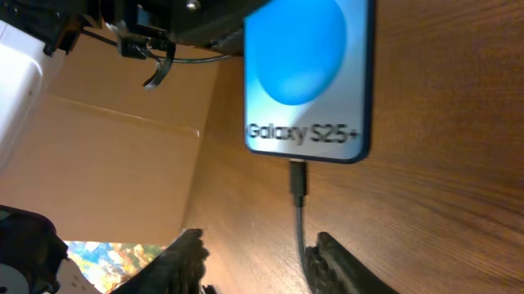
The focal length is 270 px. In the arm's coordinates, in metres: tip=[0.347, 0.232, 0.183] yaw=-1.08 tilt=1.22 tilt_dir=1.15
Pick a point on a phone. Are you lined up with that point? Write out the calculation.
Phone: at (308, 42)
Where the gripper would land if lowered vertically: (498, 254)
Gap right in the picture ~ 0.014 m, ignoring height (the point only appears left of the landing spot because of the viewpoint)
Gap up in the picture ~ 0.092 m
Picture right, in the arm's axes = (cos(yaw), sin(yaw)) = (cos(-1.08), sin(-1.08)) = (0.471, -0.882)
Picture up, in the arm's axes = (-sin(yaw), cos(yaw)) = (0.882, 0.471)
Move = gap right * picture right + gap up * picture up = 0.014 * (0.471, -0.882) + 0.092 * (0.882, 0.471) = (0.088, 0.031) m
Goal = tip + move = (0.347, 0.232) + (0.088, 0.031) = (0.435, 0.263) m
Distance to move = sqrt(0.088**2 + 0.031**2) = 0.093 m
Lined up (within 0.02 m)? 0.093 >= 0.02, so no
